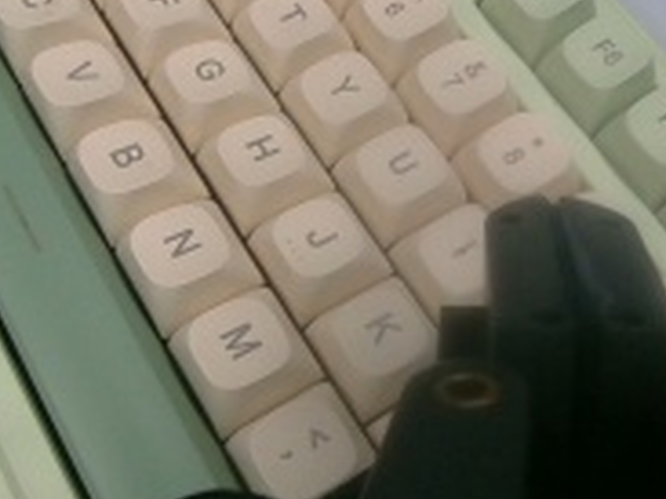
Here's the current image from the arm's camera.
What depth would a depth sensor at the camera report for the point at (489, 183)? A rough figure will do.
5 inches

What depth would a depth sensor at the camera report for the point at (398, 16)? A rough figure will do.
6 inches

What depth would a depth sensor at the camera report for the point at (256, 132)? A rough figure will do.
5 inches

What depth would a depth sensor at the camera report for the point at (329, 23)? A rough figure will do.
6 inches

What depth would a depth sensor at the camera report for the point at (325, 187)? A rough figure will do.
5 inches

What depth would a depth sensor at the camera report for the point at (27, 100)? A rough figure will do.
6 inches

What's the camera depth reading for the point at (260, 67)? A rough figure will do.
6 inches

